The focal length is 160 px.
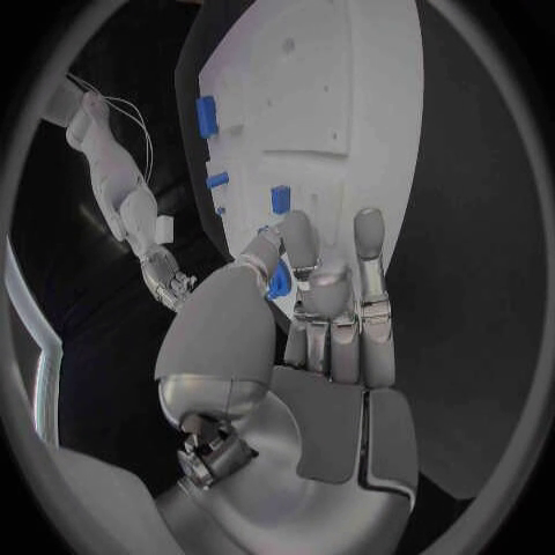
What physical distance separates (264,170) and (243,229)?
118mm

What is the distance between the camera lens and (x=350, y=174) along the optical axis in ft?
0.351

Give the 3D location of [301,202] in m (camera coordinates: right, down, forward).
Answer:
(0.021, -0.060, 0.151)

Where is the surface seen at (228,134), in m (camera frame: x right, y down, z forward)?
(-0.083, -0.183, 0.204)

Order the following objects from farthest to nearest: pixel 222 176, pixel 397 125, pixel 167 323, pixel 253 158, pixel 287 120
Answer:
1. pixel 167 323
2. pixel 222 176
3. pixel 253 158
4. pixel 287 120
5. pixel 397 125

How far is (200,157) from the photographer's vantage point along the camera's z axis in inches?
13.97

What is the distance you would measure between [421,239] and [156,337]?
113.9cm

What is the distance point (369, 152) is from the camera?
0.292 ft

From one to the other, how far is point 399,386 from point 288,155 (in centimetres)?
25.1

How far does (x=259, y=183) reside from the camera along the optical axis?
19.2 cm

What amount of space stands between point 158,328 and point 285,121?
1089mm

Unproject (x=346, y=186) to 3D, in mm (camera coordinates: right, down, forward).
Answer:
(54, -60, 114)

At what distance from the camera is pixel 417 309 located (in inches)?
4.07

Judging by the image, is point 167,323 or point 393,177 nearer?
point 393,177

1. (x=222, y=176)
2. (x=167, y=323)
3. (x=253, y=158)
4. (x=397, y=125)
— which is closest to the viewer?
(x=397, y=125)

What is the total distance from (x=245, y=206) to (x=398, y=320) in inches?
9.50

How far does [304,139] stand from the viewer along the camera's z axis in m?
0.117

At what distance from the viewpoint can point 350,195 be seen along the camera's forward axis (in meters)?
0.115

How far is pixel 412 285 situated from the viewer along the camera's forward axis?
4.01 inches

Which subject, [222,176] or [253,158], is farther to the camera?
[222,176]

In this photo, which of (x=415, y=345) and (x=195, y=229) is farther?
(x=195, y=229)

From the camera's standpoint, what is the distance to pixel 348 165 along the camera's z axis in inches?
4.16

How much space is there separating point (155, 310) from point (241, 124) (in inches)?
44.07
